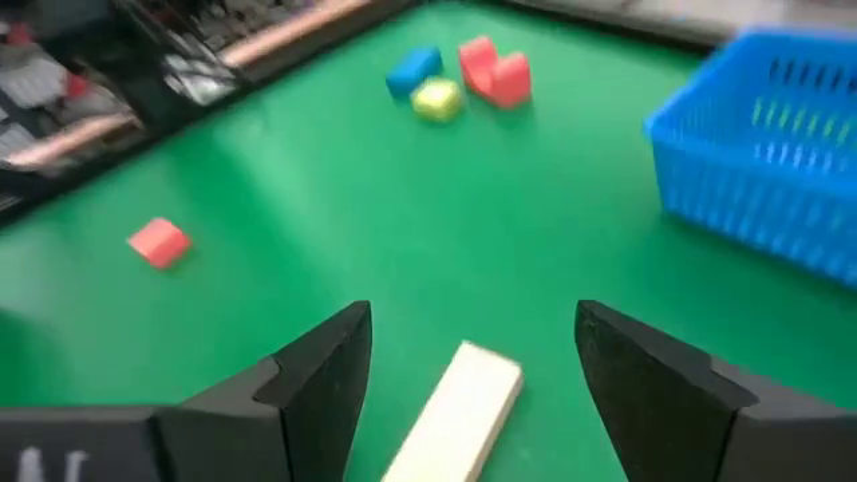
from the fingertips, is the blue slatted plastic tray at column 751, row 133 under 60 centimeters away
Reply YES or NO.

YES

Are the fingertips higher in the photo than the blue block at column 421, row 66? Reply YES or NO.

NO

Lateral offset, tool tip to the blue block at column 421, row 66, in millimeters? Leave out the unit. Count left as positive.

+20

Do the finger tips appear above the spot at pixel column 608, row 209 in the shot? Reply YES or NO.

NO

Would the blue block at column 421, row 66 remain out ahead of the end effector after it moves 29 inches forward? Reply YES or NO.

NO

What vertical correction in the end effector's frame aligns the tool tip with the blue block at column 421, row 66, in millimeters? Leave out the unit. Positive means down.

-69

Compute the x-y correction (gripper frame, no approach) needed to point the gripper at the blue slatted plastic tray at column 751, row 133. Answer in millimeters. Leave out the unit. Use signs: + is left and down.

-184, -27

